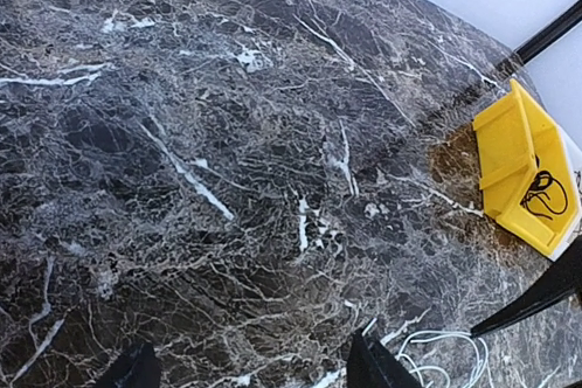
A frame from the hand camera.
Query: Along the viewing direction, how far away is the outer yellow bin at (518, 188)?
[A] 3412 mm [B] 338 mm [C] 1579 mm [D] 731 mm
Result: B
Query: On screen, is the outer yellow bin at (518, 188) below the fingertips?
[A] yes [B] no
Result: B
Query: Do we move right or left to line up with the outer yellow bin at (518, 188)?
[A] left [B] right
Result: B
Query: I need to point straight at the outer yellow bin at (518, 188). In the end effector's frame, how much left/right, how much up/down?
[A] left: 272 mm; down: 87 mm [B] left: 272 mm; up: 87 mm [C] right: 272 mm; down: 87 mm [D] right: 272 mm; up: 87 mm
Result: C
